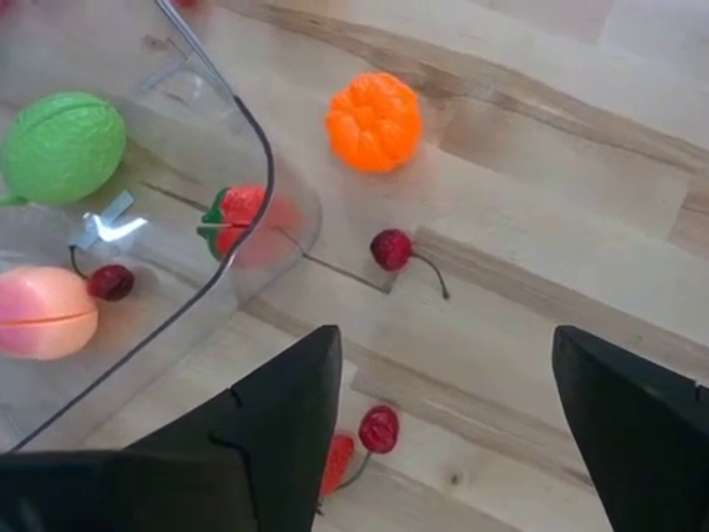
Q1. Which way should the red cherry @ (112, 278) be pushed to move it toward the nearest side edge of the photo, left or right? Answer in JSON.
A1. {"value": "left"}

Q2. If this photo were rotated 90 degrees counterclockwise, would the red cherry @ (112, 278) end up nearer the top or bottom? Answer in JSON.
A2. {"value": "bottom"}

